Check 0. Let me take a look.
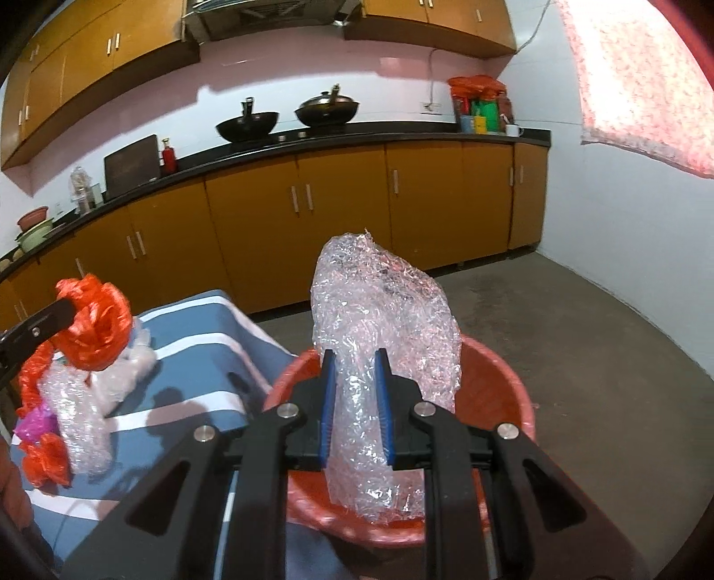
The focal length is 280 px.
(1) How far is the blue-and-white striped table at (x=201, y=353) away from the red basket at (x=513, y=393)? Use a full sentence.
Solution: The blue-and-white striped table at (x=201, y=353) and the red basket at (x=513, y=393) are 0.400 metres apart.
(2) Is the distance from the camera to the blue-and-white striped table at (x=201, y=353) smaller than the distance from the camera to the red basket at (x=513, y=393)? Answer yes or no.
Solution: No
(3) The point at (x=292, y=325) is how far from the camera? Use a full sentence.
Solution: The point at (x=292, y=325) is at a depth of 1.230 metres.
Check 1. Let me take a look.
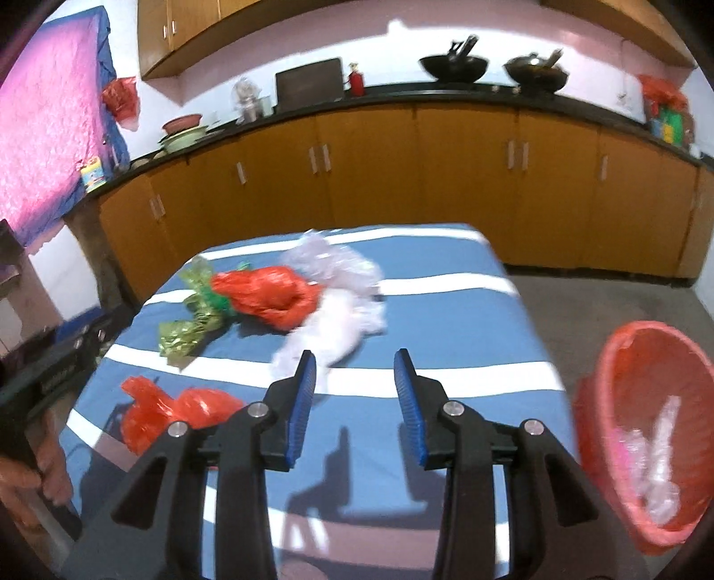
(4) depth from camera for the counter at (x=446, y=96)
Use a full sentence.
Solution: From where the picture was taken, the counter at (x=446, y=96) is about 0.734 metres away.
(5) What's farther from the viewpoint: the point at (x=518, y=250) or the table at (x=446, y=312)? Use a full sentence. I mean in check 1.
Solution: Of the point at (x=518, y=250) and the table at (x=446, y=312), the more distant from the viewpoint is the point at (x=518, y=250).
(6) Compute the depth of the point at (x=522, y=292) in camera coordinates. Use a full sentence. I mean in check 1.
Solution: The camera depth at the point at (x=522, y=292) is 1.005 metres.
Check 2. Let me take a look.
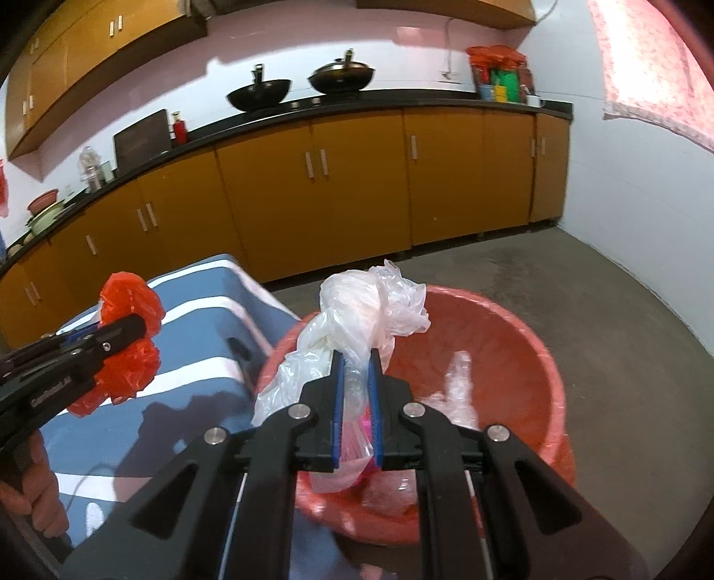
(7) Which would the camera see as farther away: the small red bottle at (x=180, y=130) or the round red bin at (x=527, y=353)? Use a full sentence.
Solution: Between the small red bottle at (x=180, y=130) and the round red bin at (x=527, y=353), the more distant from the lens is the small red bottle.
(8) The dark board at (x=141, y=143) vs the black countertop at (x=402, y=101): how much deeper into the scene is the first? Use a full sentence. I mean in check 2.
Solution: The front-to-back separation from the black countertop at (x=402, y=101) back to the dark board at (x=141, y=143) is 0.163 metres.
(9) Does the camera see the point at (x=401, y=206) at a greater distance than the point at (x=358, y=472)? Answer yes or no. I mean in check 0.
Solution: Yes
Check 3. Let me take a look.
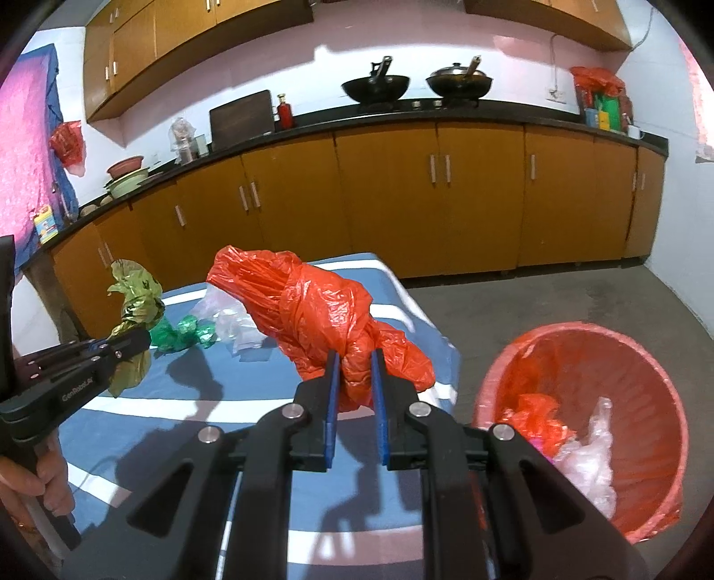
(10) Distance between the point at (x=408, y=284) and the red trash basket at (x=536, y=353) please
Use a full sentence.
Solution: The estimated distance from the red trash basket at (x=536, y=353) to the point at (x=408, y=284) is 1.023 metres.
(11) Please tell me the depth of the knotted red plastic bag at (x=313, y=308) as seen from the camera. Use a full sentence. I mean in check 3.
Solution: Measured from the camera, the knotted red plastic bag at (x=313, y=308) is 0.127 metres away.
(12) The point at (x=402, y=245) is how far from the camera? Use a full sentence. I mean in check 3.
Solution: The depth of the point at (x=402, y=245) is 1.123 metres.
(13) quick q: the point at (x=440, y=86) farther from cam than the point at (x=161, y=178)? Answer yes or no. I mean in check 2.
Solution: Yes
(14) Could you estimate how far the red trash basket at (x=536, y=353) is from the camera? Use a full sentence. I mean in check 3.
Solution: As far as I can tell, the red trash basket at (x=536, y=353) is 0.265 metres from the camera.
